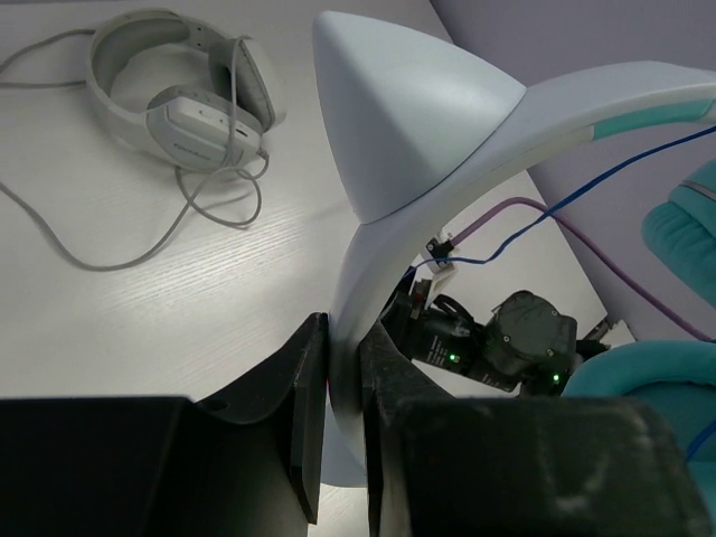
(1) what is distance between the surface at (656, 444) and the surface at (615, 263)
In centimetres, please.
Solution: I'd say 83.9 centimetres.
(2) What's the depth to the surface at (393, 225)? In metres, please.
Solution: 0.103 metres from the camera.
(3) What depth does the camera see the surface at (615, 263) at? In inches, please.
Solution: That's 29.8 inches.
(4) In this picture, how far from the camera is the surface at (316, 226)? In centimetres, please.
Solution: Somewhere near 56.4 centimetres.
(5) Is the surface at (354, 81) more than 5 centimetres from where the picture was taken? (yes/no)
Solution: yes
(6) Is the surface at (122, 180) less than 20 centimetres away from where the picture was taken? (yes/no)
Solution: no
